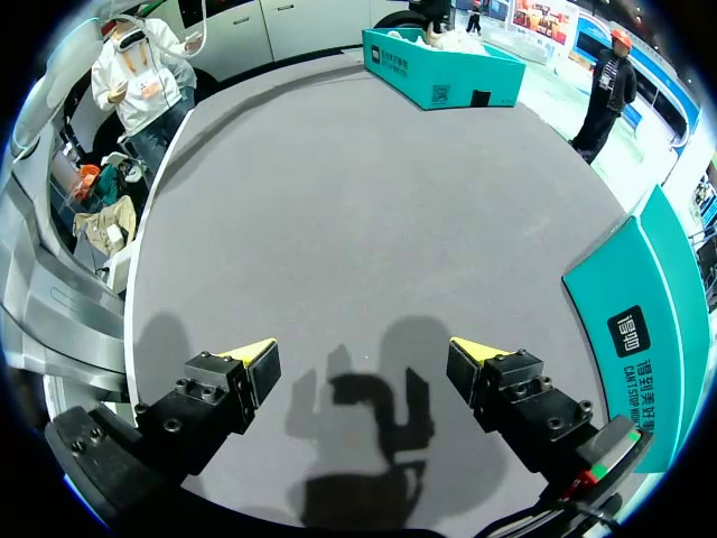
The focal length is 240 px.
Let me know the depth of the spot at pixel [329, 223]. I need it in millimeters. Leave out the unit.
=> 286
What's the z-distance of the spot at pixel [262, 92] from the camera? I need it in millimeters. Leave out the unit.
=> 546
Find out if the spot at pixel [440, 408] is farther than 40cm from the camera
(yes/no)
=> no
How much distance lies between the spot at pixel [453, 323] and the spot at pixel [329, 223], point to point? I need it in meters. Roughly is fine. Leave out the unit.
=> 0.18
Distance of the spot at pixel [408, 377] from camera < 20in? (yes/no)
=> yes
